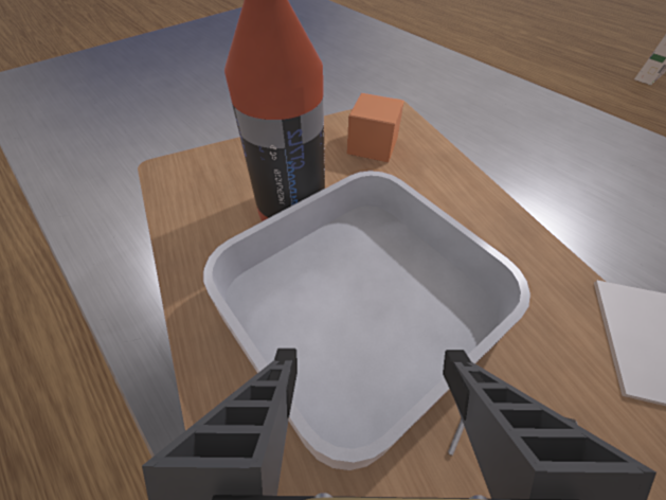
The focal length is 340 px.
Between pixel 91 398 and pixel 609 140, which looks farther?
pixel 91 398

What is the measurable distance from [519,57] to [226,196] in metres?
2.669

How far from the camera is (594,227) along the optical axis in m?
0.344

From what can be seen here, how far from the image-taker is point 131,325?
27.6 cm

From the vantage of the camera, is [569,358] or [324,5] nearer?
[569,358]

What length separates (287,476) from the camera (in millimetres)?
214

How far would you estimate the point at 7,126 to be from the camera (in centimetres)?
44.4

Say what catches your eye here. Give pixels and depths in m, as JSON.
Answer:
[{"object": "block", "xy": [374, 126], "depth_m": 0.372}, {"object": "bottle", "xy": [277, 104], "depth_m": 0.231}, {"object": "tray", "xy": [363, 307], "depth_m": 0.283}]

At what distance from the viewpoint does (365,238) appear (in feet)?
1.076

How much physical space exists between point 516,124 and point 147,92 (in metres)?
0.519

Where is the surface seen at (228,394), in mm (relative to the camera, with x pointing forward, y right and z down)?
(243, -75, 103)

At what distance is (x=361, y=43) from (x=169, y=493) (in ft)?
2.228

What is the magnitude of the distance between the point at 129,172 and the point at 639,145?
619 millimetres

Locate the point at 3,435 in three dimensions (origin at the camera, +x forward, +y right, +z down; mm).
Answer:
(904, -870, 491)

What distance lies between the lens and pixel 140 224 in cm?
34.2

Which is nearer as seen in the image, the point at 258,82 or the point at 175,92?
the point at 258,82

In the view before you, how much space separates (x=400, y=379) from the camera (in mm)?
247

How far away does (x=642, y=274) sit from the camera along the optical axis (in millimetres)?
309
